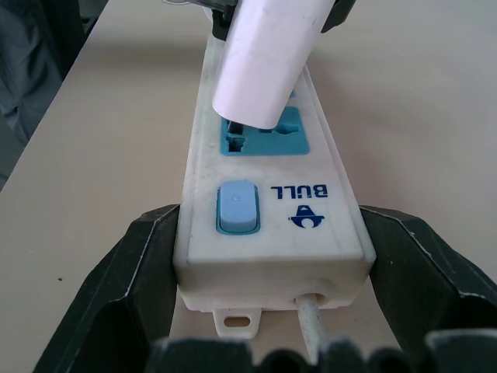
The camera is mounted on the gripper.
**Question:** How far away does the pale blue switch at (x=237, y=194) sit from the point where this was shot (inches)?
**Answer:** 3.5

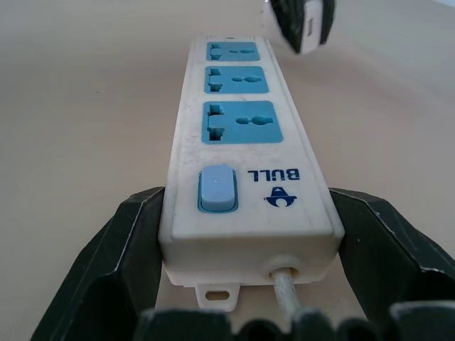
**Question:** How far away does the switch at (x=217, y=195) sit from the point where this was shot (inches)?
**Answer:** 3.2

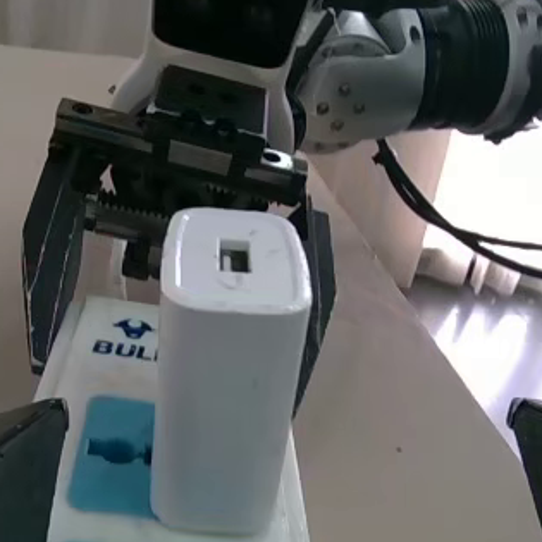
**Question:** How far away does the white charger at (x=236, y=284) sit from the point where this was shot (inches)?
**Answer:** 4.3

